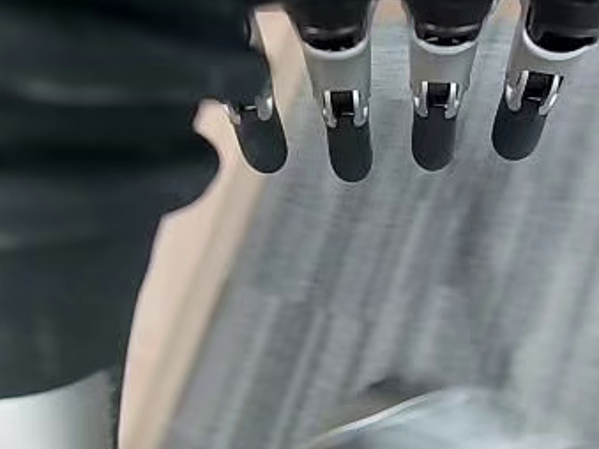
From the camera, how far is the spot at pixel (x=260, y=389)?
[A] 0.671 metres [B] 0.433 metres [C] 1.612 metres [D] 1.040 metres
[A] 0.671 metres
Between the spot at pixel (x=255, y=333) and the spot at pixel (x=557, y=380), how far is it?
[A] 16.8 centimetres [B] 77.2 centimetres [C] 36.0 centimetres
[C] 36.0 centimetres
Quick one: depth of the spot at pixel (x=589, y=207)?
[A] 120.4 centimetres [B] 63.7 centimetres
[B] 63.7 centimetres
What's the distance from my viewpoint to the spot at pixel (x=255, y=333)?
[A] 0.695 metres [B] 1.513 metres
[A] 0.695 metres
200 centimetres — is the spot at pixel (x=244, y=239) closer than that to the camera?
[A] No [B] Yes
[B] Yes
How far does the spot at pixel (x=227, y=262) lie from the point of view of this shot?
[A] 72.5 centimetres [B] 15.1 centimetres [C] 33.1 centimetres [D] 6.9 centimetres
[A] 72.5 centimetres
